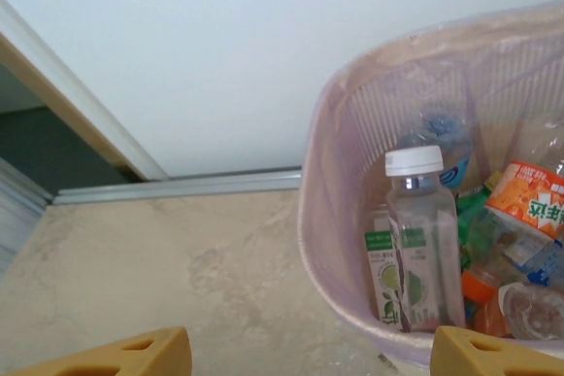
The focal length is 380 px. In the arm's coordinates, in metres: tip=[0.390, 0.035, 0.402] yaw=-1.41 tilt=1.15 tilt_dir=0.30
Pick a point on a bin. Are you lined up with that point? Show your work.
Bin: pixel (320, 220)
Going straight down, the gripper lands: below the image
Offset right in the image ≈ -0.026 m
Offset up in the image ≈ 0.116 m
Image right, in the arm's axes = (cos(yaw), sin(yaw)) = (cos(-1.41), sin(-1.41)) = (0.160, -0.987)
Image up, in the arm's axes = (-sin(yaw), cos(yaw)) = (0.987, 0.160)
Move = offset right × image right + offset up × image up = -0.026 × (0.160, -0.987) + 0.116 × (0.987, 0.160) = (0.110, 0.044) m
Goal = tip + move = (0.390, 0.035) + (0.110, 0.044) = (0.500, 0.079) m
Length of the move = √(0.110² + 0.044²) = 0.118 m
Lined up (within 0.02 m)? 0.118 ≥ 0.02, so no
